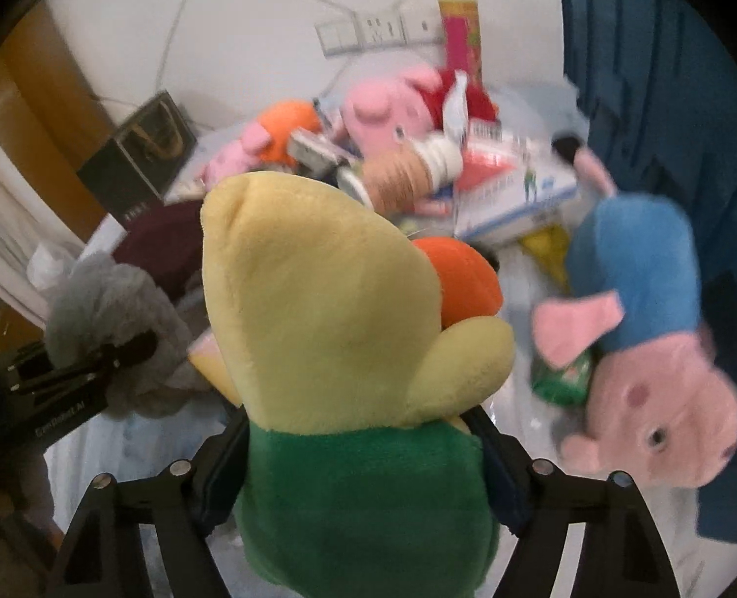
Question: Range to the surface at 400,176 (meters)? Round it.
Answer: Somewhere near 0.22 m.

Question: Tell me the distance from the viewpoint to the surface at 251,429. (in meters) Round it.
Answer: Looks like 0.08 m.

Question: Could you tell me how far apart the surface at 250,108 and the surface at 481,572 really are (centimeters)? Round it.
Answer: ~82 cm

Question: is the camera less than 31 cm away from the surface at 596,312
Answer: yes

